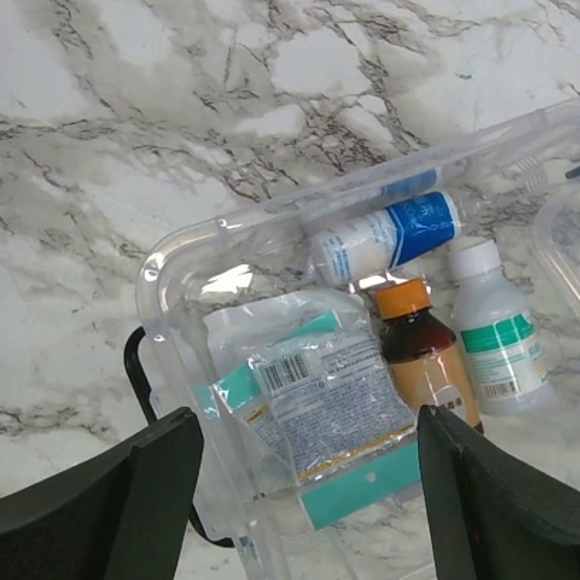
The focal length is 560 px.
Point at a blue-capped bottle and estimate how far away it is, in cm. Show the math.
Pixel: (376, 242)
Edge pixels: (390, 206), (409, 260)
Apparent size = √((409 − 390)² + (260 − 206)²) = 57 px
Actual size ≈ 3.2 cm
Depth = focal length × actual size ÷ apparent size = 560 × 3.2 ÷ 57 = 31.4 cm
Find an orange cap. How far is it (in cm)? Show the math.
Pixel: (401, 299)
Edge pixels: (378, 306), (427, 291)
Apparent size = √((427 − 378)² + (306 − 291)²) = 51 px
Actual size ≈ 2.8 cm
Depth = focal length × actual size ÷ apparent size = 560 × 2.8 ÷ 51 = 30.7 cm
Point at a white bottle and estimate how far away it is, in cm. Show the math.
Pixel: (492, 320)
Edge pixels: (469, 248), (521, 410)
Apparent size = √((521 − 469)² + (410 − 248)²) = 170 px
Actual size ≈ 9.7 cm
Depth = focal length × actual size ÷ apparent size = 560 × 9.7 ÷ 170 = 32.0 cm
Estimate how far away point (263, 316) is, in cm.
32.3
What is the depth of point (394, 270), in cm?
34.2
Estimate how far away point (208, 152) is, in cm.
31.5
